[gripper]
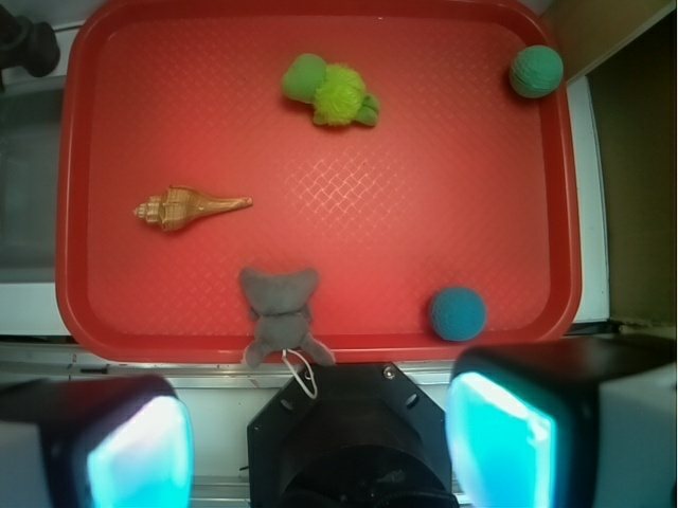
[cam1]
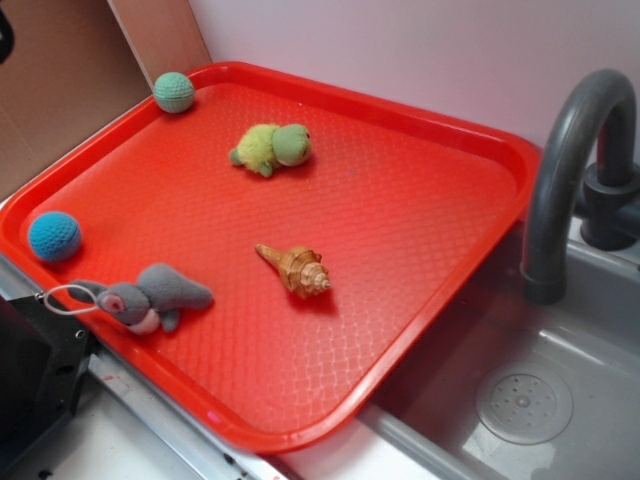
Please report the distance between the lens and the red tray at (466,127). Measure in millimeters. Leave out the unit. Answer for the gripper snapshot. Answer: 265
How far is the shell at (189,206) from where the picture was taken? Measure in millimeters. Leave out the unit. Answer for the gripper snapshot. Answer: 249
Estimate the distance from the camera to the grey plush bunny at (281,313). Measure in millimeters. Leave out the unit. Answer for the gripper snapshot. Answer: 244
